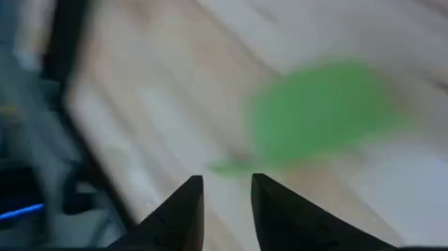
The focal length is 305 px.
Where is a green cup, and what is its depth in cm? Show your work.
Location: (322, 114)
Edges: (289, 73), (313, 159)
Size in pixels = √((313 − 289)² + (159 − 73)²) = 89 px
Actual size ≈ 5.9 cm
Depth = focal length × actual size ÷ size in pixels = 305 × 5.9 ÷ 89 = 20.2 cm
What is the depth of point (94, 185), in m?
0.39
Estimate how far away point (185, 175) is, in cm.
28.9
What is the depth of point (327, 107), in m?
0.19
